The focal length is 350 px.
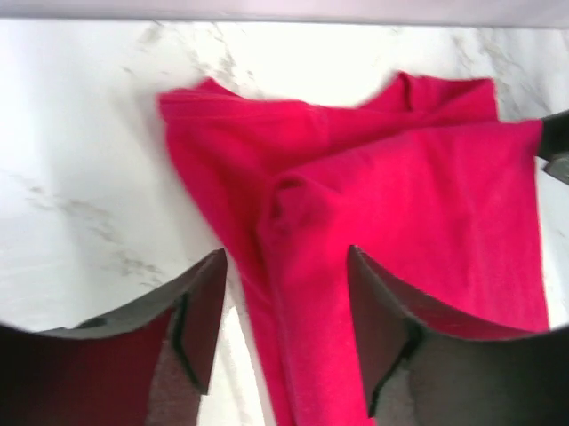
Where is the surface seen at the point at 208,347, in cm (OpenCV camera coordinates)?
(-2.8, 4.5, 11.8)

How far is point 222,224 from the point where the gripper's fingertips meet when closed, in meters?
0.039

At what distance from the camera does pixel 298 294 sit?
16.1 centimetres

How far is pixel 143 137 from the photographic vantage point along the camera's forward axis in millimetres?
167

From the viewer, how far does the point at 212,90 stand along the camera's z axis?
0.578ft

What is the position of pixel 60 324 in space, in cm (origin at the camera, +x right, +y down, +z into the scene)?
(-9.7, 4.7, 14.6)

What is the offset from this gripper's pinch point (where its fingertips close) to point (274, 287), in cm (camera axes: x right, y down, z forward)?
(-0.5, 1.5, 1.2)

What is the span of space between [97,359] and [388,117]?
0.221 metres

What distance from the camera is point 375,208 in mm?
190

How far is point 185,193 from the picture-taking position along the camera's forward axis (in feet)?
0.573

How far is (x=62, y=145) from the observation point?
0.150 meters

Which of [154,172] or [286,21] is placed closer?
[154,172]

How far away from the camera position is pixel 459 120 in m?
0.251

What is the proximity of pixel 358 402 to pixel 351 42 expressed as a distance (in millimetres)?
222

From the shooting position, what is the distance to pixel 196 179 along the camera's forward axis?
163mm

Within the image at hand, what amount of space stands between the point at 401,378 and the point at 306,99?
17.3 cm

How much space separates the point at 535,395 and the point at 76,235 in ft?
0.540

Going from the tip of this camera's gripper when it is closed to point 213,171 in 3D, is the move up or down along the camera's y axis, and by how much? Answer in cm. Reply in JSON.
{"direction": "up", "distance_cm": 3.9}

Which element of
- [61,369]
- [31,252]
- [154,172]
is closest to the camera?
[61,369]

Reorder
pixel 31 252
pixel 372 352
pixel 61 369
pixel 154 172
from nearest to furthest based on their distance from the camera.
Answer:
pixel 61 369, pixel 372 352, pixel 31 252, pixel 154 172

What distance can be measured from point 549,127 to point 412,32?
0.403ft

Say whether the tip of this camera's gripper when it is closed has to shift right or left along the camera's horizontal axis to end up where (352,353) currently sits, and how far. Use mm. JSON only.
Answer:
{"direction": "right", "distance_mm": 34}

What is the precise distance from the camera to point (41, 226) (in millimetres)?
145

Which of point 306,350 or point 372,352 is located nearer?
point 372,352

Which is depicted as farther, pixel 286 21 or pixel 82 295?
pixel 286 21

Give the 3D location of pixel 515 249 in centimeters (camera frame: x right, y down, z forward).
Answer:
(16.5, 2.6, 25.3)
